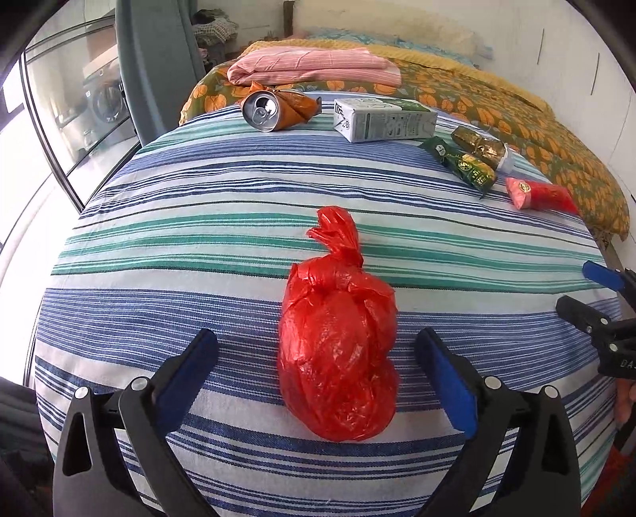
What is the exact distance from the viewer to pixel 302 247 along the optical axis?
0.480ft

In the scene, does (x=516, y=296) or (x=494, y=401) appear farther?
(x=516, y=296)

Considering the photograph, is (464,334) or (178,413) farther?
(464,334)

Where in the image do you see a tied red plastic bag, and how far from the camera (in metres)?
[338,350], 0.078 metres

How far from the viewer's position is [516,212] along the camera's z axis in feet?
0.58

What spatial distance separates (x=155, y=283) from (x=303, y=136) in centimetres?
20.4

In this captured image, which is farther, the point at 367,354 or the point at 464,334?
the point at 464,334

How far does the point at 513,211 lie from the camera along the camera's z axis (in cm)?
17.7

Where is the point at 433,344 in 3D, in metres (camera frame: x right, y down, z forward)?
(0.049, 0.033, 0.090)

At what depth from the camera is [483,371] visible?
3.94 inches

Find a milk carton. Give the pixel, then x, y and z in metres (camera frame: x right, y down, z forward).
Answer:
(382, 119), at (0.067, -0.151, 0.212)

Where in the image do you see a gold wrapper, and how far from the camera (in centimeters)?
(483,147), 21.7 centimeters

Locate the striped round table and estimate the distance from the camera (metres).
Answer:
(199, 223), 0.160 metres

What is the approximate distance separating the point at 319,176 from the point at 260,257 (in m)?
0.09

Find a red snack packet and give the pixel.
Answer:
(541,195)

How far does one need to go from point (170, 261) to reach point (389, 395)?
0.15 meters

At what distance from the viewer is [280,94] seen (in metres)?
0.22

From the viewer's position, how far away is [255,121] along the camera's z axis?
0.781 feet

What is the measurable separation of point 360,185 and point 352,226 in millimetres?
64

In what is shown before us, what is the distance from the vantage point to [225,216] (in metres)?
0.16

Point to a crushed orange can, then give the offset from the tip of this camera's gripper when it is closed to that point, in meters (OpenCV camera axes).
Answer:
(274, 109), offset (-0.046, -0.204, 0.092)

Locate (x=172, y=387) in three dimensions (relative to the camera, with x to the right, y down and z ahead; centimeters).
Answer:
(-4.9, 4.1, 6.5)

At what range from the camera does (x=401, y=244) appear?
0.486ft
